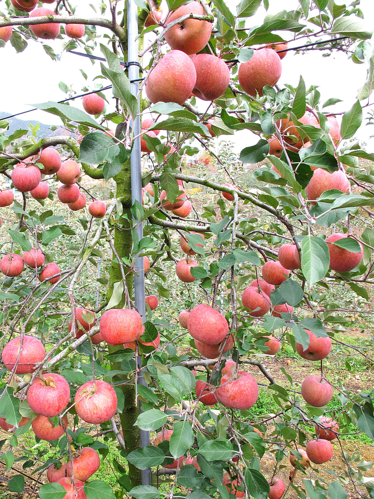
(1) How far away from the viewer does the green leaf near 69,113 sit?
Solution: That's 50.9 cm.
(2) Give me the range from the camera to the spot at pixel 181,30.
Solution: Looks like 67.5 cm.
(3) Taking 90 cm as the threshold, is the spot at pixel 165,86 beyond it from the camera? Reply YES or NO.
Solution: NO
(4) Let me know the depth of the spot at pixel 176,57.
Solution: About 63.0 cm.
(5) Tell me how far into the scene the spot at pixel 176,63 sits, measured from the camera.
Solution: 62.3 cm or so.
(6) what is distance between the spot at pixel 181,30 and the green leaf near 69,113
Solution: About 30.2 cm.
